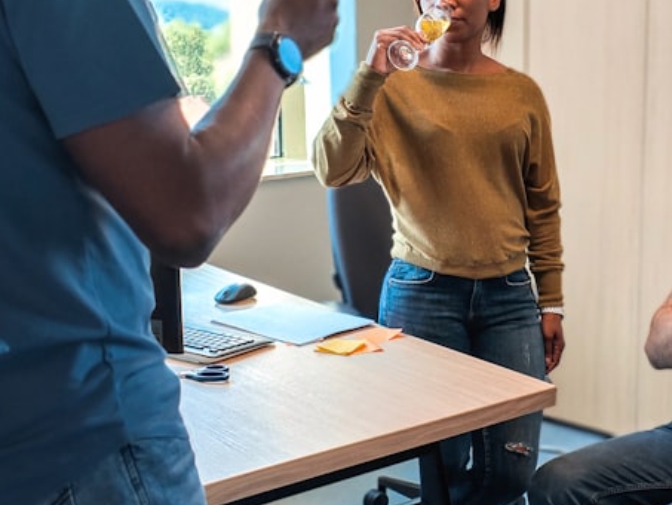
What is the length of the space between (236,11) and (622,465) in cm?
243

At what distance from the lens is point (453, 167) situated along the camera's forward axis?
2138 millimetres

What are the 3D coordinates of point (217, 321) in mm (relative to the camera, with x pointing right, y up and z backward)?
(-240, -142, -2104)

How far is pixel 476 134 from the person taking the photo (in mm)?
2145

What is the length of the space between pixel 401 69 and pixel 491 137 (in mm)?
290

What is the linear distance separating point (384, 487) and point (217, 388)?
137 cm

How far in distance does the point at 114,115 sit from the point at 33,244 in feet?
0.44

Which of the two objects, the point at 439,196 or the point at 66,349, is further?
the point at 439,196

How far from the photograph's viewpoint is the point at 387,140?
2.17 metres

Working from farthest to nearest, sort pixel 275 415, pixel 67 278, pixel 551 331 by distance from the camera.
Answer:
pixel 551 331, pixel 275 415, pixel 67 278

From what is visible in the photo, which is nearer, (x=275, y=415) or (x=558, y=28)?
(x=275, y=415)

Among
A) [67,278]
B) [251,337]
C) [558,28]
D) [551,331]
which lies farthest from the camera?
[558,28]

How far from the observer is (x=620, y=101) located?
314cm

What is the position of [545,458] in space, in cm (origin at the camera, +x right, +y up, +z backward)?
(70, -69, -322)

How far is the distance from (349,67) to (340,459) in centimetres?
235

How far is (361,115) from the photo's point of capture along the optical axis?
2.02 metres

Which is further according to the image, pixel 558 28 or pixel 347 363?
pixel 558 28

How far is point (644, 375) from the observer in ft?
10.5

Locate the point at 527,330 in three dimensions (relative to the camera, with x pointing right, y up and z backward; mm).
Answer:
(433, -177, -2185)

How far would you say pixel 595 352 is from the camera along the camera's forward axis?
3357mm

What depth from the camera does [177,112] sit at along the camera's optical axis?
854 millimetres

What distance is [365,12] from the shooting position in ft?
11.6

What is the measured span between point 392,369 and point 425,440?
0.89 ft
